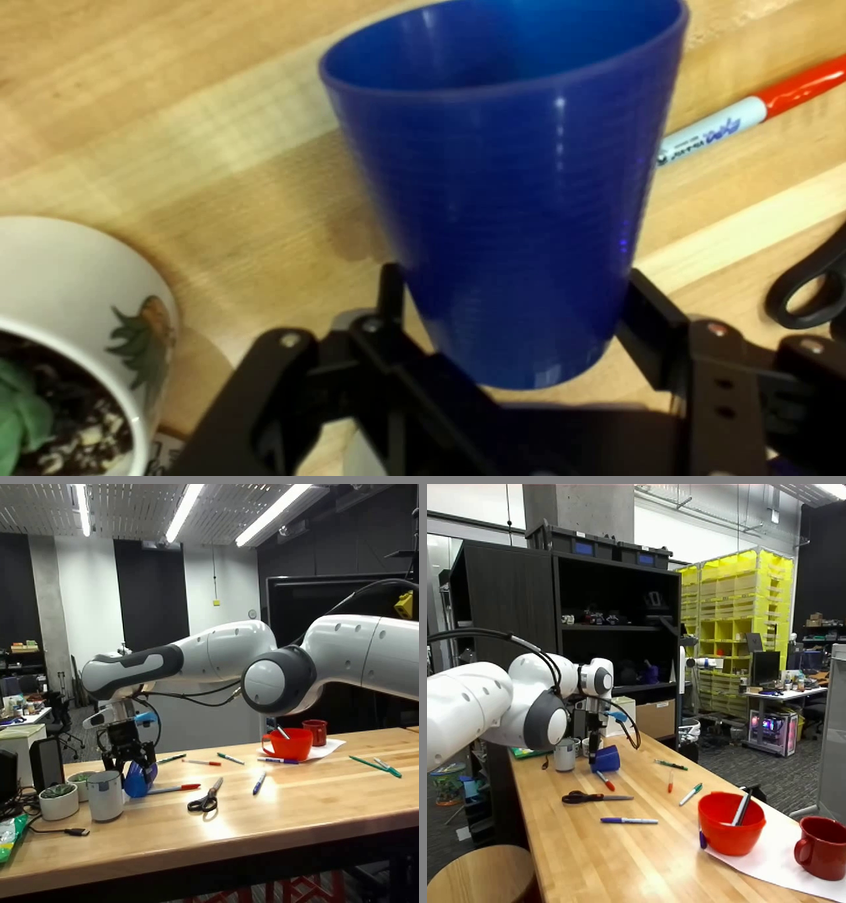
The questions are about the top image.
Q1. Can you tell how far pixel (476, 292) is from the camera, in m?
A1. 0.110 m

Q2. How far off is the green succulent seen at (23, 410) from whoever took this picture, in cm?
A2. 12.3 cm

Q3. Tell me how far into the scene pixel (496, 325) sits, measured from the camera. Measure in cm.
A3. 11.7 cm

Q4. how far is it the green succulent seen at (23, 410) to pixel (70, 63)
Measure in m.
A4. 0.094 m

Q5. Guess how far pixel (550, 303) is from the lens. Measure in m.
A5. 0.112 m

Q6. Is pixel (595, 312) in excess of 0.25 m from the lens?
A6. no

